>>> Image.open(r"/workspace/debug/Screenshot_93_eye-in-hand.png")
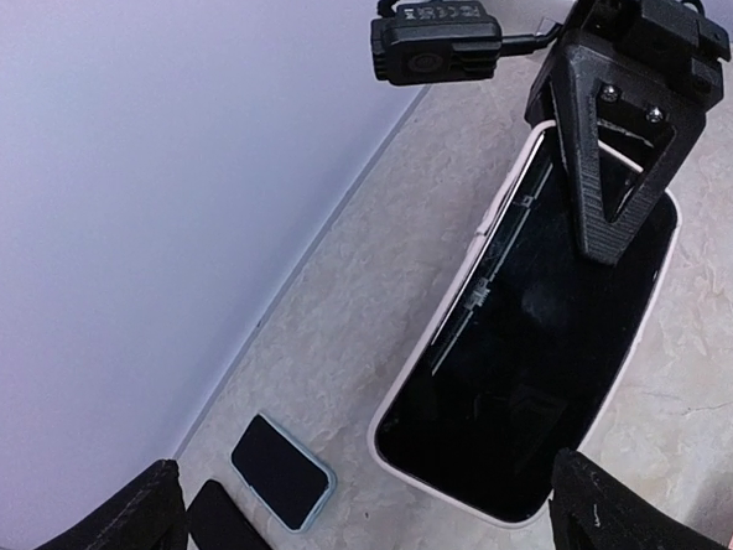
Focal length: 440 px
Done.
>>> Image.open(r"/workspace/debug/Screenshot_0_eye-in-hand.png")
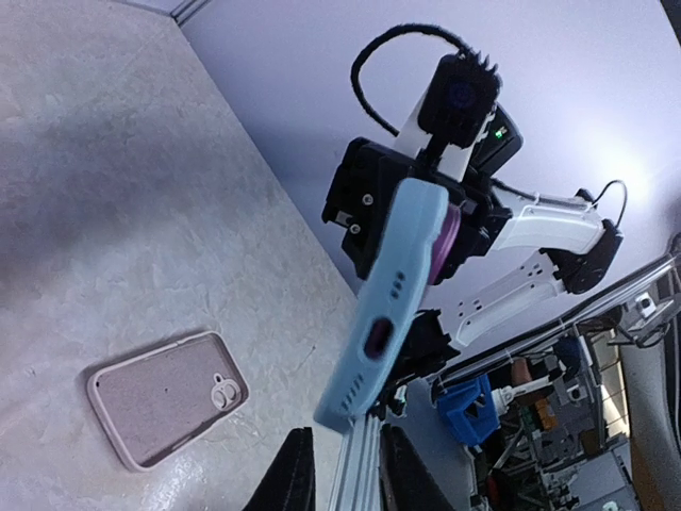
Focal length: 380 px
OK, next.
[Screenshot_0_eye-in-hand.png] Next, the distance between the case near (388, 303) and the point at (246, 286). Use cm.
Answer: Approximately 36.5 cm.
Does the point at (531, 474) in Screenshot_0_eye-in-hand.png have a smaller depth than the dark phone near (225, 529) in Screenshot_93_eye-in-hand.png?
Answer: No.
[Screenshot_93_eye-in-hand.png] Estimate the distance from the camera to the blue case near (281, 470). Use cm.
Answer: Approximately 42.0 cm.
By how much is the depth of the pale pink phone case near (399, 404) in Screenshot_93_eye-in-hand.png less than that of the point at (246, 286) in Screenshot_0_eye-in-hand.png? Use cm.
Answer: 28.4 cm.
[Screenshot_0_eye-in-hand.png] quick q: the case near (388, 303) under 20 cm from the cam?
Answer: Yes.
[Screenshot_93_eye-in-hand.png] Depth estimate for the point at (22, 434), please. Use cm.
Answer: Approximately 42.1 cm.
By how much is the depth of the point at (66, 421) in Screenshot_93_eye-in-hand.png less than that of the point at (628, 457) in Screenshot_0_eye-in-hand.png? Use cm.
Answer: 216.3 cm.
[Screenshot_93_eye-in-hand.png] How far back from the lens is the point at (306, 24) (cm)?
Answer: Approximately 57.0 cm.
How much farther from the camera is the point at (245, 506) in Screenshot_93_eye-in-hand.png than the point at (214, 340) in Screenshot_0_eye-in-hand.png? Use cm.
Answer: 9.9 cm.
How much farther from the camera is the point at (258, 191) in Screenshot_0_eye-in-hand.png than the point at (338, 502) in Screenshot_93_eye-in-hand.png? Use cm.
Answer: 19.9 cm.
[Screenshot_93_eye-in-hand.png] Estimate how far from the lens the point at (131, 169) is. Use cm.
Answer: Approximately 46.7 cm.
